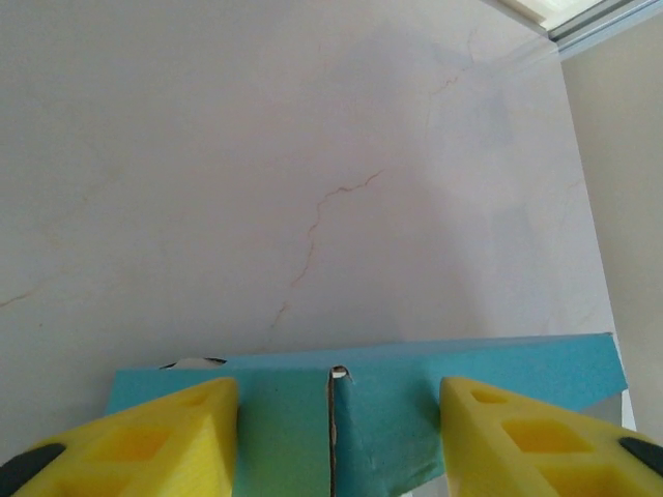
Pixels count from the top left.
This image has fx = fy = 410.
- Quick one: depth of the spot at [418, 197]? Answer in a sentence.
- The range from the camera to the spot at [418, 197] is 33.5 centimetres.
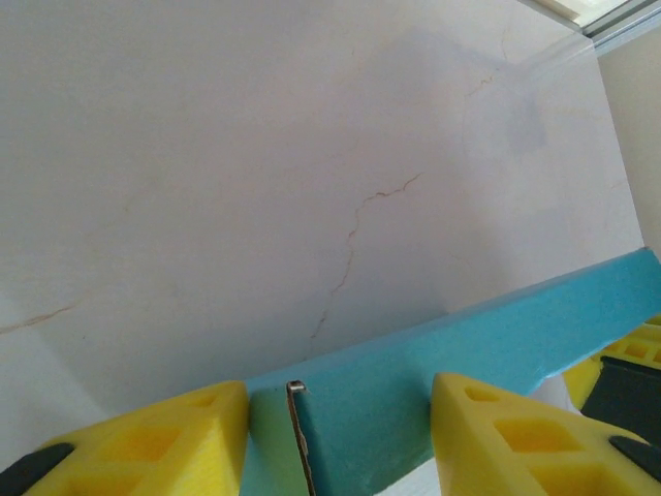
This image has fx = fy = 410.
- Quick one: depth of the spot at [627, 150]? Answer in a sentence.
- The range from the camera to the spot at [627, 150] is 59.1 centimetres.
